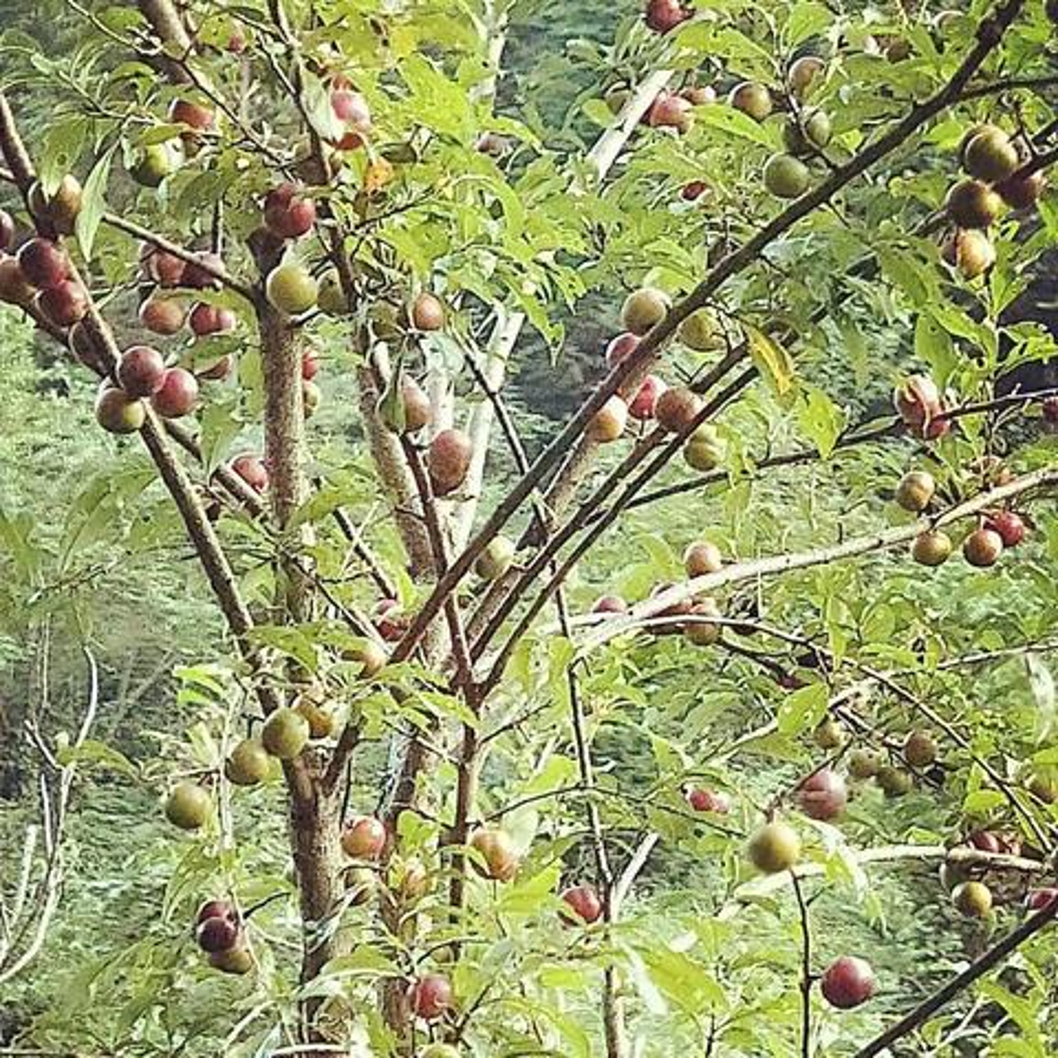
Tell me how far into the scene the cluster of plums @ (x=655, y=389) sits, measured from the camera.
(A) 6.5 ft (B) 3.3 ft (C) 4.6 ft
(A) 6.5 ft

